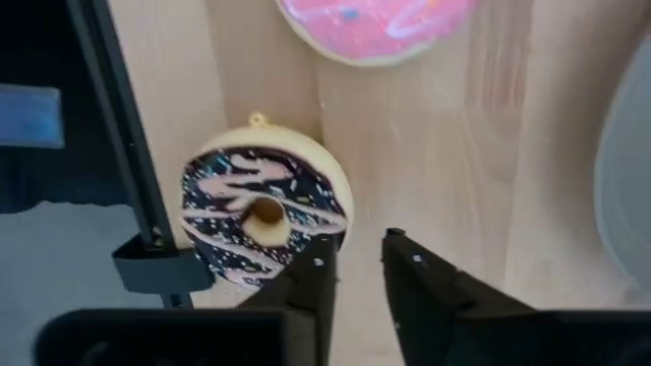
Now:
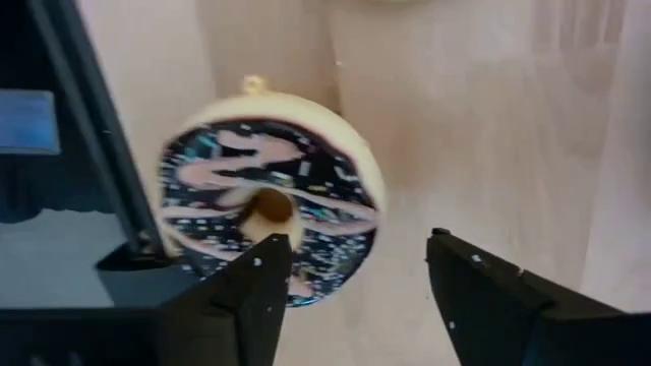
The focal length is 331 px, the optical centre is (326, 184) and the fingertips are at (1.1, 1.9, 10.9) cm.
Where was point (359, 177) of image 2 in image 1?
[333, 192]
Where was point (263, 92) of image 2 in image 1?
[265, 125]
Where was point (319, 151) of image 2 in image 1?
[305, 173]
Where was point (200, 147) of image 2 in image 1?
[217, 166]
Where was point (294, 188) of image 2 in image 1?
[285, 199]
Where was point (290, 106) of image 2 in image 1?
[285, 138]
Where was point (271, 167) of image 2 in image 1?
[268, 183]
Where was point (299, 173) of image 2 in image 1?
[290, 188]
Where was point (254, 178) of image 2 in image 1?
[256, 190]
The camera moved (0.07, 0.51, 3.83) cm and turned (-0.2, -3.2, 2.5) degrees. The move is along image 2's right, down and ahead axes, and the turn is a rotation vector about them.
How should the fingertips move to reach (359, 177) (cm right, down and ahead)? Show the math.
Match in image 1: (333, 192)
Lens distortion: small
With the camera's turn undone = (333, 192) rotated by (0.2, 3.2, -2.5) degrees = (352, 190)
Shift in y = 190 - 177 = 13 px
Pixels from centre = 190 - 184 = 6 px
Depth = (focal length × move down - pixels from centre × move ahead) / shift = (331 × 0.51 - 6 × 3.83) / 13 = (168.81 - 22.98) / 13 = 145.83 / 13 = 11.2 cm
Right of the camera = (x - centre x) × depth / focal length = (359 - 326) × 11.2 / 331 = 1.1 cm
Down from the camera = (y - centre y) × depth / focal length = (177 - 184) × 11.2 / 331 = -0.2 cm
Offset = (right, down, depth) - fingertips = (1.1, -0.2, 11.2) - (1.1, 1.9, 10.9) = (0.0, -2.1, 0.3) cm
Would closing now pinch that exact spot? no
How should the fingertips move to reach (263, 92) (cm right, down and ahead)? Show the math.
Match in image 1: (265, 125)
Lens distortion: small
With the camera's turn undone = (265, 125) rotated by (0.2, 3.2, -2.5) degrees = (281, 127)
Shift in y = 127 - 92 = 35 px
Pixels from centre = 127 - 184 = -57 px
Depth = (focal length × move down - pixels from centre × move ahead) / shift = (331 × 0.51 - (-57) × 3.83) / 35 = (168.81 - (-218.31)) / 35 = 387.12 / 35 = 11.1 cm
Right of the camera = (x - centre x) × depth / focal length = (263 - 326) × 11.1 / 331 = -2.1 cm
Down from the camera = (y - centre y) × depth / focal length = (92 - 184) × 11.1 / 331 = -3.1 cm
Offset = (right, down, depth) - fingertips = (-2.1, -3.1, 11.1) - (1.1, 1.9, 10.9) = (-3.2, -5.0, 0.2) cm
Would closing now pinch that exact spot? no
